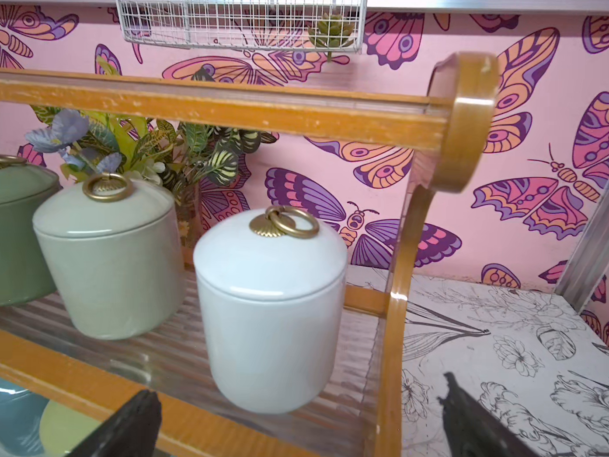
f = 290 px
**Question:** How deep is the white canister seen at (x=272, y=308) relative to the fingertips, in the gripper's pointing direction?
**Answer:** 3.4 centimeters

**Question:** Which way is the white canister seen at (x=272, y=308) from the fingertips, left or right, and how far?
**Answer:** left: 1.2 centimeters

